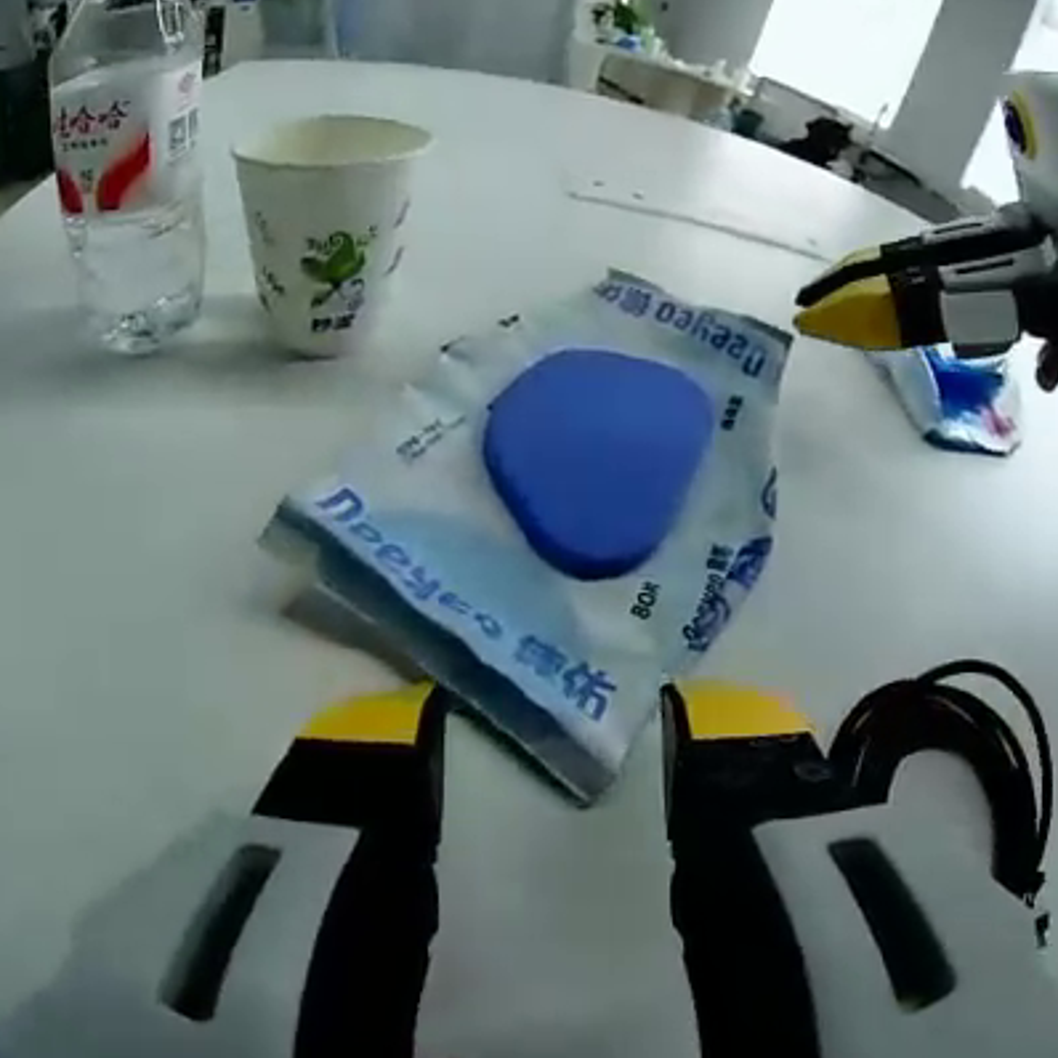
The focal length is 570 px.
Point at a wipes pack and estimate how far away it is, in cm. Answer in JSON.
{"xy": [562, 660], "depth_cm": 13.8}
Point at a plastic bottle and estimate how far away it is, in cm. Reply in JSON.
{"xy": [128, 57], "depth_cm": 11.0}
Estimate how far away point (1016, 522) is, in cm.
25.0
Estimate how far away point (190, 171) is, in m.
0.154
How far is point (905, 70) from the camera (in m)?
2.118
